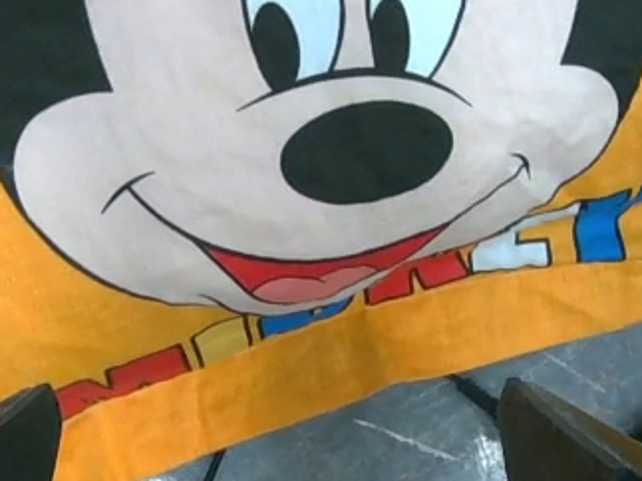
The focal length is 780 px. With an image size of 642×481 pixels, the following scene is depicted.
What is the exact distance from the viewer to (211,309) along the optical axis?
0.33 metres

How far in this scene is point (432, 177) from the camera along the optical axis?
0.33 m

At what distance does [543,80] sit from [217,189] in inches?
5.45

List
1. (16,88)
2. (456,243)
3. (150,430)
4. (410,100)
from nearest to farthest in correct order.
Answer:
(16,88)
(410,100)
(456,243)
(150,430)

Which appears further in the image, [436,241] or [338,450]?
[338,450]

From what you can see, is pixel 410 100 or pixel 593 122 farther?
pixel 593 122

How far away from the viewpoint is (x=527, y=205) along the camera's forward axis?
358 mm

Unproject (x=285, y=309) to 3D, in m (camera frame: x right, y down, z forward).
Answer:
(-0.016, 0.031, 0.349)

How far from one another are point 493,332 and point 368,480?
107mm

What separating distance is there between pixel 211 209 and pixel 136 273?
0.04 m

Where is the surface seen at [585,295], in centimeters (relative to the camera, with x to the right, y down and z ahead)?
(14.6, 3.1, 43.6)

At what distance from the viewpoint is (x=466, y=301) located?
16.96 inches

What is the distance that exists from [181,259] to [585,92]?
17.9 centimetres

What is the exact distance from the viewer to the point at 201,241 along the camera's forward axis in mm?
308

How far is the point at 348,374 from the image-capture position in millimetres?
412

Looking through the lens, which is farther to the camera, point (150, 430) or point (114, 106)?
point (150, 430)

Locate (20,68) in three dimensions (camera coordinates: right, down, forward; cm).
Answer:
(-11.0, -6.3, 28.5)

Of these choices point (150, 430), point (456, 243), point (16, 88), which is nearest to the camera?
point (16, 88)

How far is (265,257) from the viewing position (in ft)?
1.05

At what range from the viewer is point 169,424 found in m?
0.40

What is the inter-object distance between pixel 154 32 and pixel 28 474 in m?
0.20

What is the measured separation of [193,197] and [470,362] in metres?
0.20

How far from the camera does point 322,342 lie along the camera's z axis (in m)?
0.42
